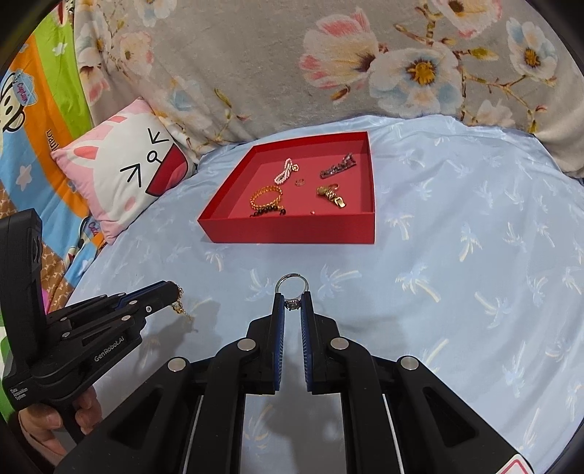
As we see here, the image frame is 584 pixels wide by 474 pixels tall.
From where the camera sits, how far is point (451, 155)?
315 mm

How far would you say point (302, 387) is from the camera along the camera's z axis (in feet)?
0.56

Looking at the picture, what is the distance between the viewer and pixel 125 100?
1.621ft

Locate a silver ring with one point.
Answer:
(290, 286)

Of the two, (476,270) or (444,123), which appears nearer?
(476,270)

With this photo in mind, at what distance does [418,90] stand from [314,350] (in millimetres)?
541

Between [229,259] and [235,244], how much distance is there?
0.03 meters

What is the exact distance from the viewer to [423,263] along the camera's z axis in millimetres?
223

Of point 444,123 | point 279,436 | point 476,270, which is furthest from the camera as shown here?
point 444,123

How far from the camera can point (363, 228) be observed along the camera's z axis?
9.71 inches

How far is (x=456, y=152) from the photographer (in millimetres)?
315

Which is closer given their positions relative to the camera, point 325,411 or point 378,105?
point 325,411

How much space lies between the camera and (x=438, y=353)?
0.505ft

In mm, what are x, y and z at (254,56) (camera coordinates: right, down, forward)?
(-86, -421, 369)

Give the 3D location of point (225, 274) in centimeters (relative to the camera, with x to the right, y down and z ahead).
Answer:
(-8.9, 3.9, 28.7)

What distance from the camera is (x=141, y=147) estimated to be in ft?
1.58

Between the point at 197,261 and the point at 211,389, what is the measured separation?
0.969ft
